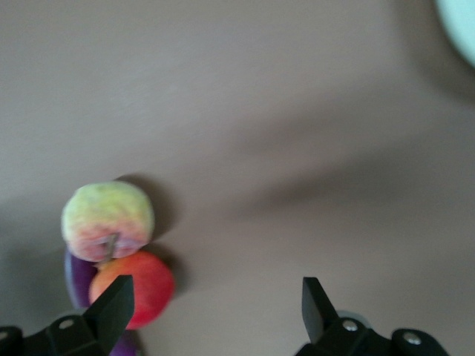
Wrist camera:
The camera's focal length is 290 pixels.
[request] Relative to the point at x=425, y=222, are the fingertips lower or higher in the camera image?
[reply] Lower.
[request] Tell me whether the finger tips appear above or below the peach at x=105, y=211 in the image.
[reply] Below.
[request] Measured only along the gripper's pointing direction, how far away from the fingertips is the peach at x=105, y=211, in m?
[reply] 0.089
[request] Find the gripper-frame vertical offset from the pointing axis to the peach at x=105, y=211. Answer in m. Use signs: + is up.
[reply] 0.022
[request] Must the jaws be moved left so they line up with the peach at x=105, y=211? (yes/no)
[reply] Yes.
